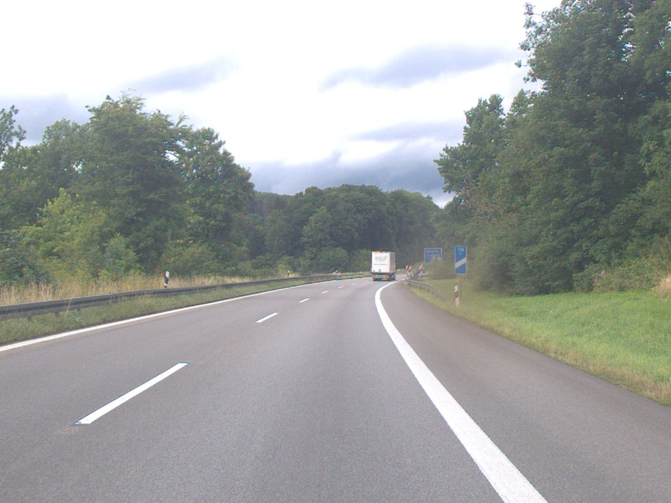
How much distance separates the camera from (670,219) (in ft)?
104

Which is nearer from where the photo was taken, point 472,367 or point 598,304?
point 472,367

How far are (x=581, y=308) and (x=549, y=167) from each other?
61.3 ft

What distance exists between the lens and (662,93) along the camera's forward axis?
3915 cm

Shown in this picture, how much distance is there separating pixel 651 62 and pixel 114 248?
23712 mm

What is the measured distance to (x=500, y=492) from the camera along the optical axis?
20.8 feet

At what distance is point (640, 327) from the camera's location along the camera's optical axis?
17.7m

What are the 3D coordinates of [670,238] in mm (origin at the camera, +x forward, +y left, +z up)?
(31613, -11815, 422)

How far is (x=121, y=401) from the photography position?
10489 mm

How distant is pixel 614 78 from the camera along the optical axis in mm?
36060

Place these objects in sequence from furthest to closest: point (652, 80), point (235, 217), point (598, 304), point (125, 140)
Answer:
point (235, 217) > point (125, 140) > point (652, 80) > point (598, 304)

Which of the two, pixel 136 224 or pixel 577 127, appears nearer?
pixel 577 127

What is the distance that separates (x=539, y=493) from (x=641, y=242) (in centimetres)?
2915

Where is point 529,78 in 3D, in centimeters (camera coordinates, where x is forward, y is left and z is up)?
(4567, -983, 835)

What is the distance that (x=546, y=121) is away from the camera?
1457 inches

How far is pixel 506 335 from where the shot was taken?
2212cm

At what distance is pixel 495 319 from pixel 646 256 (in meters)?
10.5

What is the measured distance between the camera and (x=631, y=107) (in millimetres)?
38127

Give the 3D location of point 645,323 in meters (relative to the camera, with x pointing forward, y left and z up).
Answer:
(18.15, -6.29, -1.39)

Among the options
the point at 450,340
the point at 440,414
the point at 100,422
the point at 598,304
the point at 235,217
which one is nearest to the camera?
the point at 100,422

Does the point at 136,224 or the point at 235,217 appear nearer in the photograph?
the point at 136,224

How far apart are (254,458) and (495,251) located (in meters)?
41.6

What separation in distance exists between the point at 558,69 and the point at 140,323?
2125 centimetres
